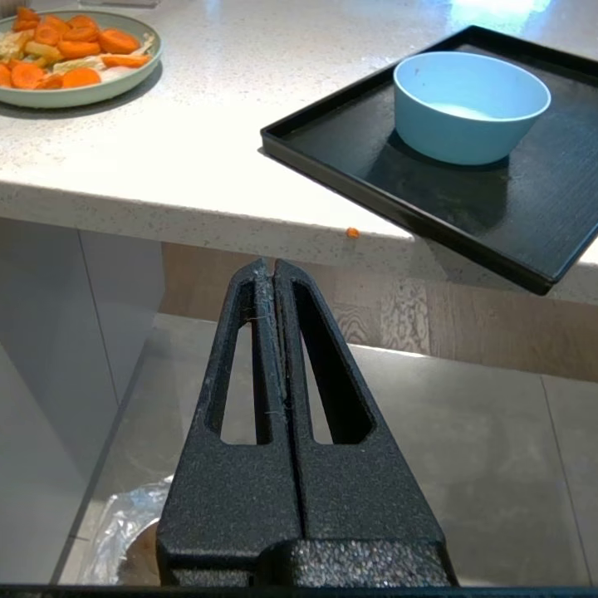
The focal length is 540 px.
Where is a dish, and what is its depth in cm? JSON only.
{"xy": [469, 103], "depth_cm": 47.4}
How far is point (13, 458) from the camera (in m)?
0.69
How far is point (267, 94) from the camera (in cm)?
53.4
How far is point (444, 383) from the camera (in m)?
1.28
